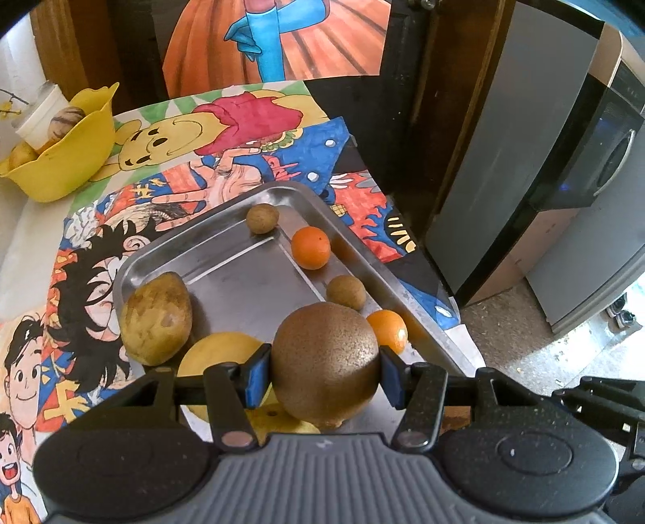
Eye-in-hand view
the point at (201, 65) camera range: 21 inches
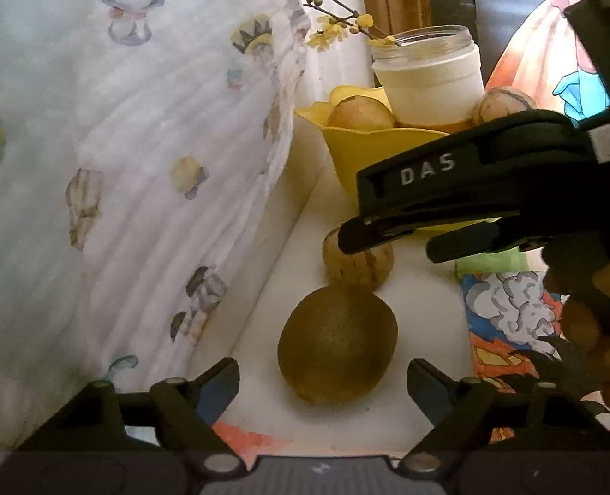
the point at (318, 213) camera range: 12 inches
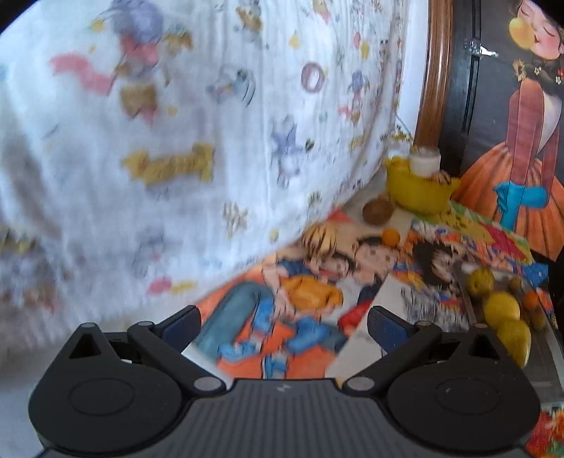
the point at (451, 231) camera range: 20 inches
